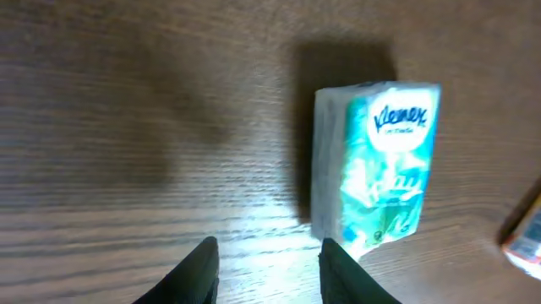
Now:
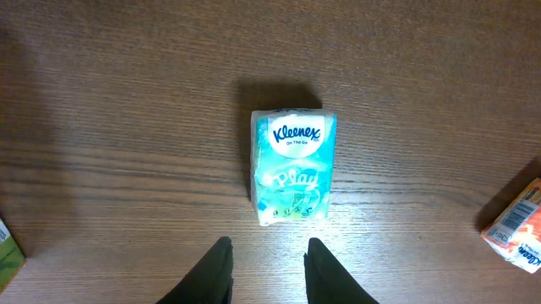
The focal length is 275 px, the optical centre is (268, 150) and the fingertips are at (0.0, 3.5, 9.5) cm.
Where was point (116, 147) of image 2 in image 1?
[65, 206]
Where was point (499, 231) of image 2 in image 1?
[524, 245]
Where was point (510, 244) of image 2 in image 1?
[537, 258]
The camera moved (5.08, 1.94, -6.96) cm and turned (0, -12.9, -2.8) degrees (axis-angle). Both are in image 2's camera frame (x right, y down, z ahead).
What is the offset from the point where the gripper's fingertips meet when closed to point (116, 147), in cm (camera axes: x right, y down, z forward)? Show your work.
In image 1: (65, 206)
Lens distortion: small
Without the rotation = (65, 206) rotated by (0, 12.9, 2.8) degrees = (146, 192)
Disparity in y = 192 - 147 = 45 px
Pixels from centre = 192 - 150 = 42 px
Depth = (focal length × move down - pixels from centre × move ahead) / disparity = (275 × 1.94 - 42 × (-6.96)) / 45 = (533.5 - (-292.32)) / 45 = 825.82 / 45 = 18.4 cm
Right of the camera = (x - centre x) × depth / focal length = (116 - 268) × 18.4 / 275 = -10.2 cm
Down from the camera = (y - centre y) × depth / focal length = (147 - 150) × 18.4 / 275 = -0.2 cm
Offset = (right, down, depth) - fingertips = (-10.2, -0.2, 18.4) - (0.0, 3.5, 9.5) = (-10.2, -3.7, 8.9) cm
Between the fingers? no
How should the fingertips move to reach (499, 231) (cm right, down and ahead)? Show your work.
In image 1: (524, 245)
Lens distortion: small
Without the rotation = (524, 245) rotated by (0, 12.9, 2.8) degrees = (666, 291)
Disparity in x = 666 - 499 = 167 px
Pixels from centre = 666 - 268 = 398 px
Depth = (focal length × move right - pixels from centre × move ahead) / disparity = (275 × 5.08 - 398 × (-6.96)) / 167 = (1397 - (-2770.08)) / 167 = 4167.08 / 167 = 25.0 cm
Right of the camera ≈ 21.3 cm
Down from the camera ≈ 7.5 cm
Offset = (right, down, depth) - fingertips = (21.3, 7.5, 25.0) - (0.0, 3.5, 9.5) = (21.3, 4.0, 15.5) cm
Between the fingers? no
